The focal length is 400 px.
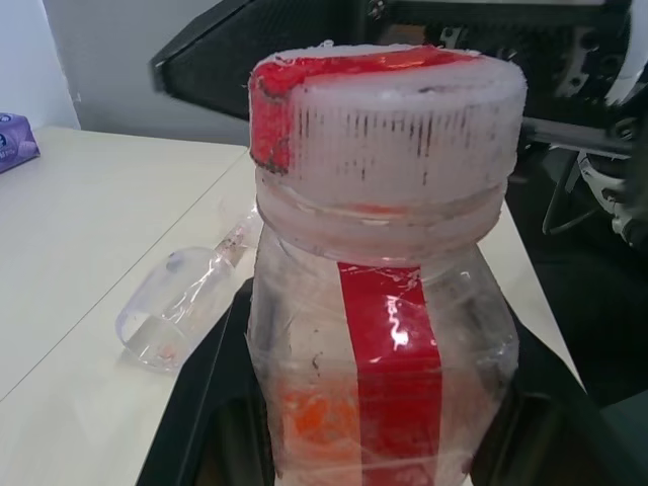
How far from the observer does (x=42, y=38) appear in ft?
2.322

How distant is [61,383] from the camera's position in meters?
0.269

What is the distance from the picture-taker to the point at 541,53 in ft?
0.315

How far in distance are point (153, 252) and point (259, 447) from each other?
0.378 metres

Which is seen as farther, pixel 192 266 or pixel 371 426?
pixel 192 266

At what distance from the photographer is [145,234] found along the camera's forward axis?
43.3 cm

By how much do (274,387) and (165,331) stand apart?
0.900 feet

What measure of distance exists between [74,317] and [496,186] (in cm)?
36.0

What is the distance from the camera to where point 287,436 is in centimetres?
6.4

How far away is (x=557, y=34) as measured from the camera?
0.306 feet

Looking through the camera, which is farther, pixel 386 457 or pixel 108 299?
pixel 108 299

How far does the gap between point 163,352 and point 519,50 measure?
28.5 cm

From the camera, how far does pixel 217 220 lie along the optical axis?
0.455 meters

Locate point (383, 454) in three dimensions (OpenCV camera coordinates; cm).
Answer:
(0.8, 3.3, 6.2)

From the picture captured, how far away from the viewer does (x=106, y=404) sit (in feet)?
0.839

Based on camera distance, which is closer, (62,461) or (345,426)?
(345,426)

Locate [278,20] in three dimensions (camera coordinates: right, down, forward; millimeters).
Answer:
(-11, -48, 85)
